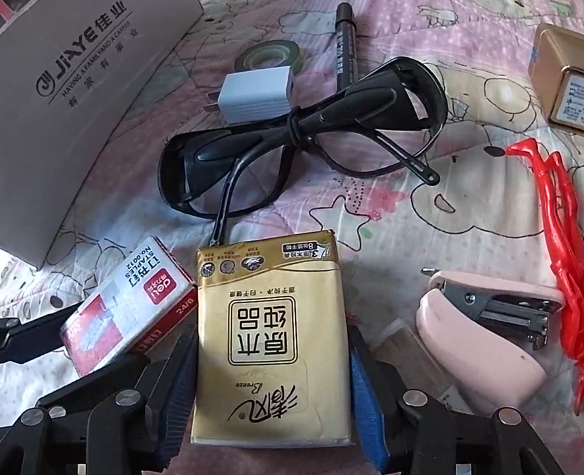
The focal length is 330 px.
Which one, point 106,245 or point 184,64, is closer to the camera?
point 106,245

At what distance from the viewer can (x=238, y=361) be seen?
102 millimetres

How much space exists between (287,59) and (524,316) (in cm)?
20.4

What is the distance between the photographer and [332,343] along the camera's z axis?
102 mm

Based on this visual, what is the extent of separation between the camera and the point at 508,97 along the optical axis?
16.2 centimetres

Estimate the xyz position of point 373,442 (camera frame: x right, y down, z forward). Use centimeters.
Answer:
(2.2, 5.3, 7.3)

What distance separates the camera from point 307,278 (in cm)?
11.3

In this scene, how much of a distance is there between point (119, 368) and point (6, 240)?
123 mm

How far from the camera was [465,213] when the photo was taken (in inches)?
5.45

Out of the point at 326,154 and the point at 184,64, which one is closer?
the point at 326,154

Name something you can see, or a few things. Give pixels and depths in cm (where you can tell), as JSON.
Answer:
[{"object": "white charger", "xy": [255, 93], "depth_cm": 17.8}, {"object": "gold box", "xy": [576, 77]}, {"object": "black marker", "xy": [346, 44], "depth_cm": 19.4}, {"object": "tape roll", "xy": [269, 52], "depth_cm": 21.7}, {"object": "gold tissue pack", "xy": [269, 331], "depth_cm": 10.5}, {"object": "pink stapler", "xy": [483, 337], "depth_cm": 9.8}]

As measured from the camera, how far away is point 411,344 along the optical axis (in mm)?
118

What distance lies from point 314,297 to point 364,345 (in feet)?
0.077

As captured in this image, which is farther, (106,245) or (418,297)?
(106,245)

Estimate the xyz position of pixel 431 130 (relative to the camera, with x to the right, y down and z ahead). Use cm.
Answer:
(6.3, -4.8, 13.5)

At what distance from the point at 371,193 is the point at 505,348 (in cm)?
9.1

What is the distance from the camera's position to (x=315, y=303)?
0.355 feet

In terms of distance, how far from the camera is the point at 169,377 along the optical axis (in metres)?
0.084
